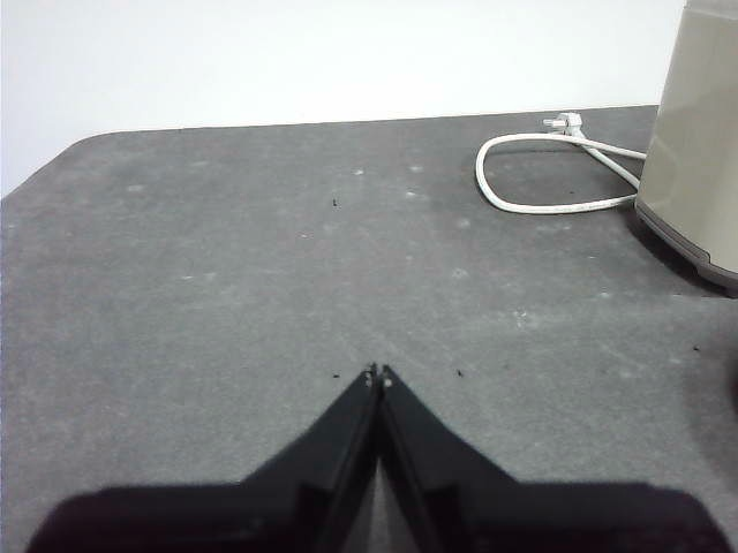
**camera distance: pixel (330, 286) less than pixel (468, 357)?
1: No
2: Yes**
1: No

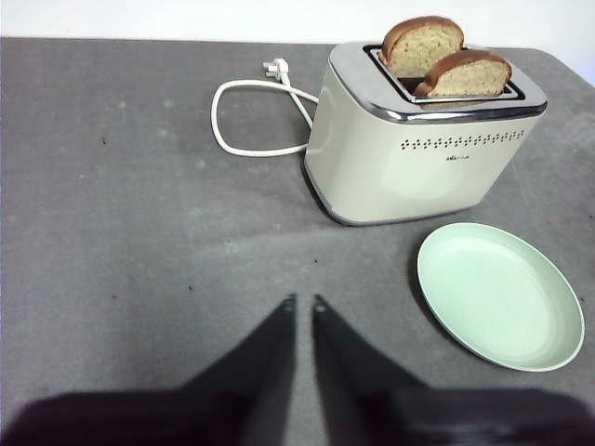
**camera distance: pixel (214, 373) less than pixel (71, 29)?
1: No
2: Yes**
2: Yes

